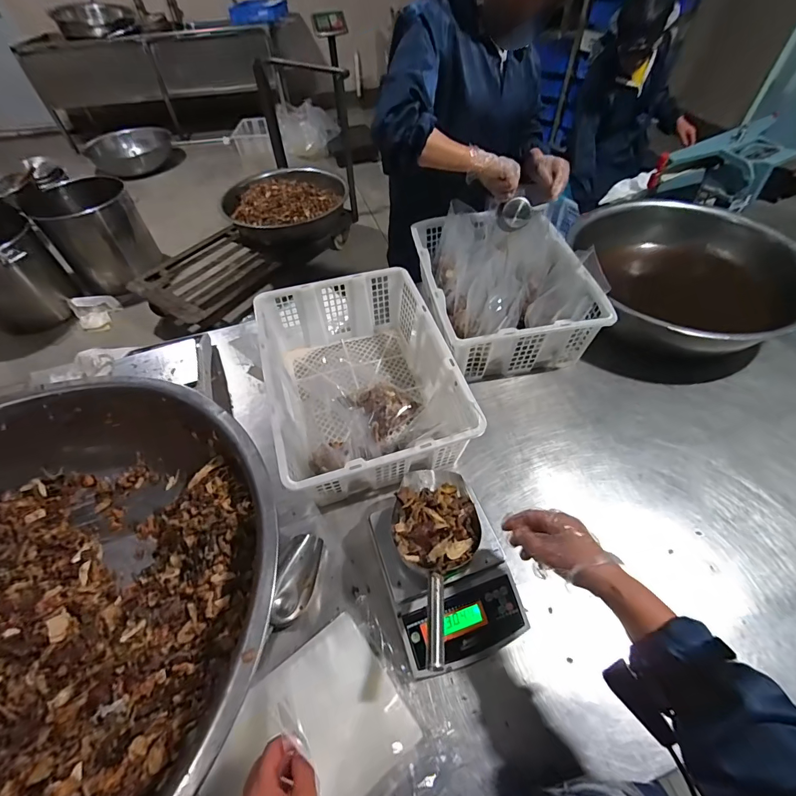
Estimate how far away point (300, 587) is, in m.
0.654
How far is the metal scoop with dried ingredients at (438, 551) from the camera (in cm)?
57.1
